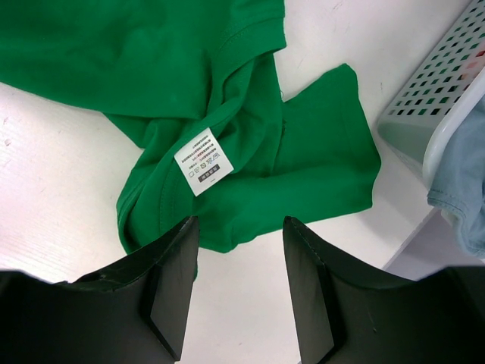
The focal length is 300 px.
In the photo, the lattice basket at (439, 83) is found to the right of the gripper.
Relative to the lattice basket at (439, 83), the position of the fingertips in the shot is lower.
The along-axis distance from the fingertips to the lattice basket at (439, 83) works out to 5 in.
